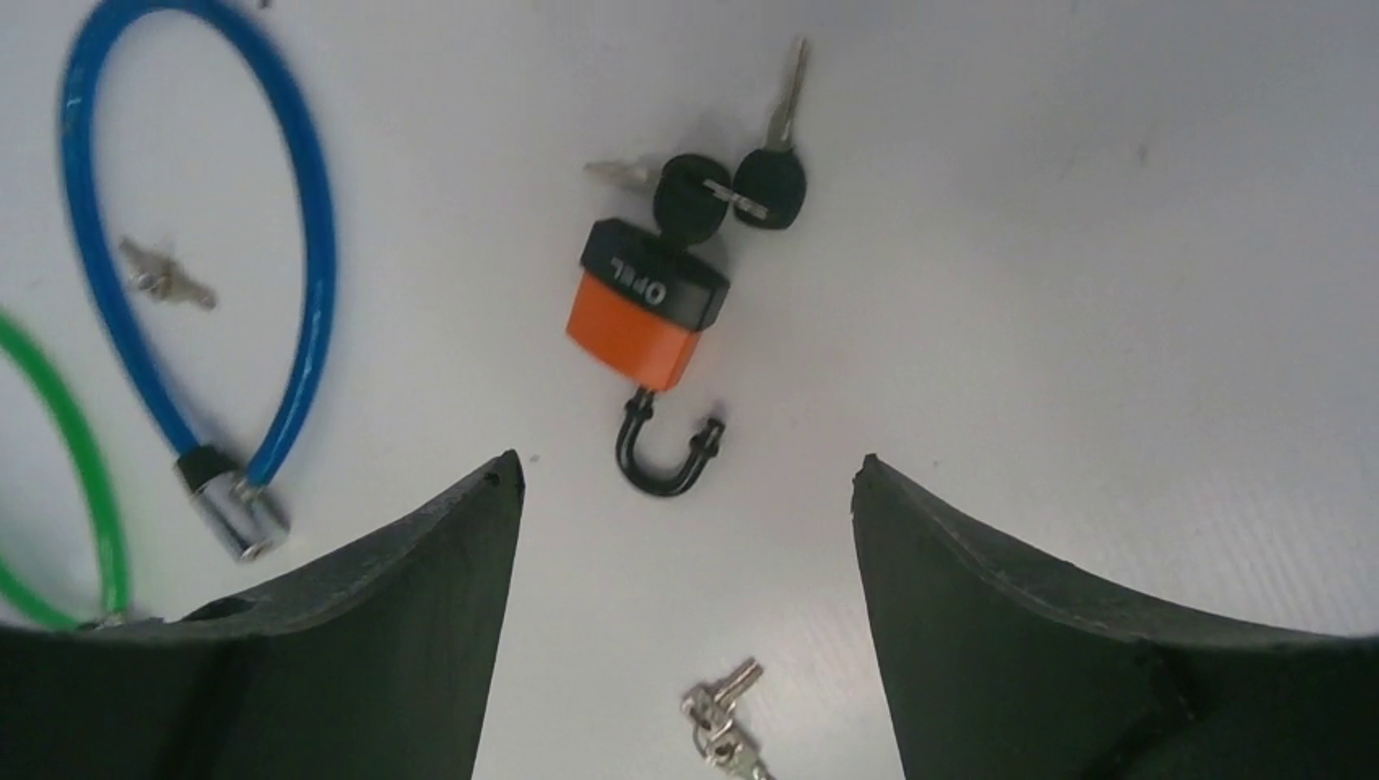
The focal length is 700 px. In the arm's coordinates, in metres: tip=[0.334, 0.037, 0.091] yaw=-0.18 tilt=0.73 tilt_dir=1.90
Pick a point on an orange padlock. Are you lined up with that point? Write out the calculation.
Orange padlock: pixel (639, 317)
Where the gripper would land, going straight down: (796, 377)
Error right in the picture ≈ -0.043 m
Error up in the picture ≈ 0.021 m
Picture right, in the arm's axes = (cos(yaw), sin(yaw)) = (cos(-0.18), sin(-0.18)) = (0.984, -0.179)
Picture up, in the arm's axes = (-sin(yaw), cos(yaw)) = (0.179, 0.984)
Move = error right · picture right + error up · picture up = -0.043 · (0.984, -0.179) + 0.021 · (0.179, 0.984) = (-0.039, 0.028) m
Target = tip + move = (0.334, 0.037) + (-0.039, 0.028) = (0.295, 0.065) m
Length of the move = √((-0.039)² + 0.028²) = 0.048 m
Lined up (within 0.02 m)? 0.048 ≥ 0.02, so no
